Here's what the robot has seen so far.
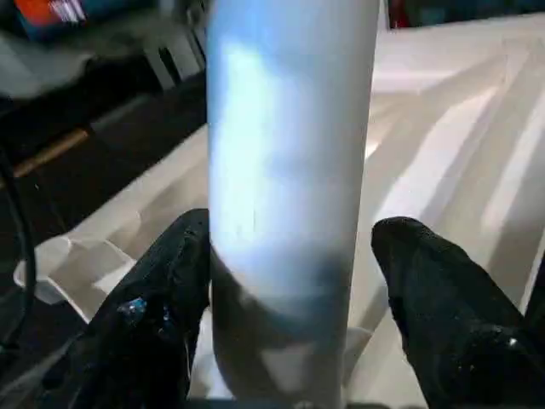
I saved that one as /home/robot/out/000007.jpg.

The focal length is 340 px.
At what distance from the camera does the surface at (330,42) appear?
0.069 m

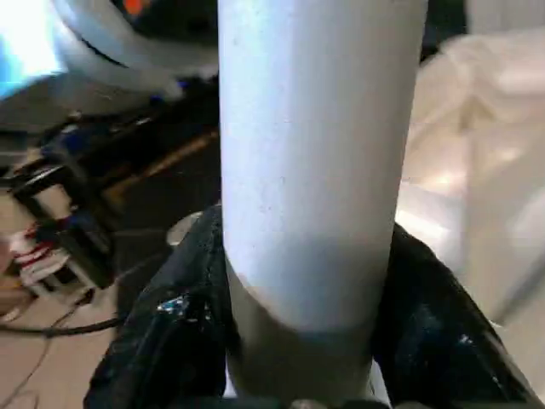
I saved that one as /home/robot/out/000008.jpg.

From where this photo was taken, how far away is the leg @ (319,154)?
0.064 m

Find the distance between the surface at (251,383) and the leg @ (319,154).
0.060 m

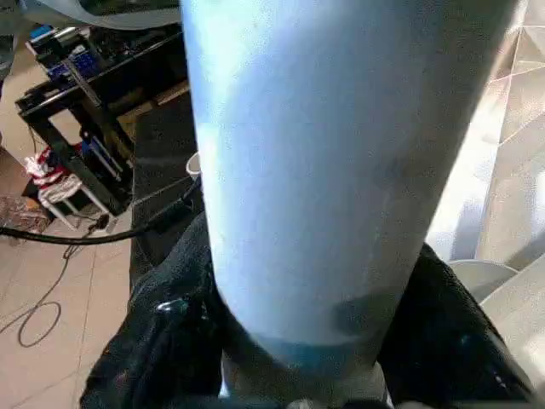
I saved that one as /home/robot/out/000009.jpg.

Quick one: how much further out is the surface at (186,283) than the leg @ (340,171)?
0.022 m

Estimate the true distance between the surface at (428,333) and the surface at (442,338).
0.003 m

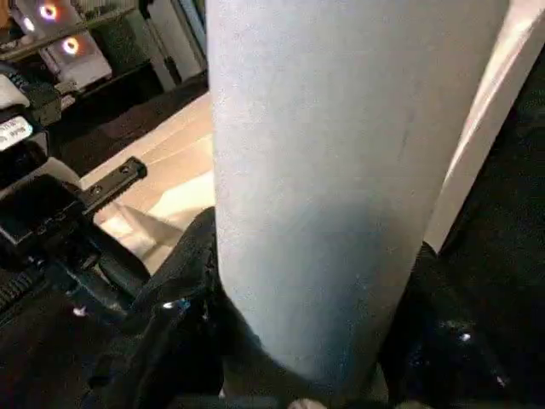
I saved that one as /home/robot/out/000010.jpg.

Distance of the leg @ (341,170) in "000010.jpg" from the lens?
0.052 m

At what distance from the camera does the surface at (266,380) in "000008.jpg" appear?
0.082 m

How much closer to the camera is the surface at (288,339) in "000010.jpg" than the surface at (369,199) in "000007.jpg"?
0.198 m

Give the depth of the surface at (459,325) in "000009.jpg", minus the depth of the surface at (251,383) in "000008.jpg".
-0.024 m

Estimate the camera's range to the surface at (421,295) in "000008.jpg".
0.073 m

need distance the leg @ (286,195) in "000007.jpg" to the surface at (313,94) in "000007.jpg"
0.023 m

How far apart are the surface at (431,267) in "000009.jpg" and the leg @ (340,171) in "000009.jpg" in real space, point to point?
0.041 m

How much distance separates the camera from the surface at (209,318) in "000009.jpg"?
0.069 m

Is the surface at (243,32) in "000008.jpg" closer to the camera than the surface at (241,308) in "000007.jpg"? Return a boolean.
true

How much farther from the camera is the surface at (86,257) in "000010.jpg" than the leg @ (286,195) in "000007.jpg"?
0.125 m

